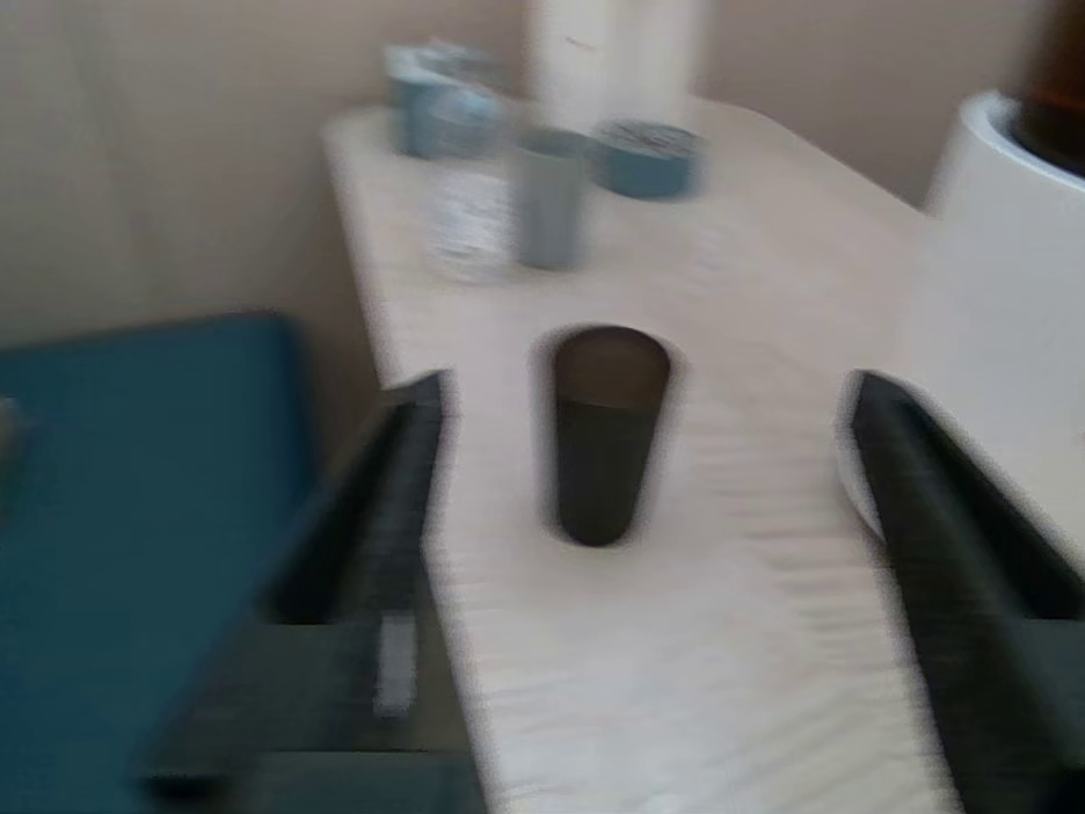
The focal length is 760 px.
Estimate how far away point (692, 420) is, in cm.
55.4
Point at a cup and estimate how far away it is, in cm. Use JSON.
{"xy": [605, 434], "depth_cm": 39.8}
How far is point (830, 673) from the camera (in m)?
0.39
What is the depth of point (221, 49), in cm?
98.2
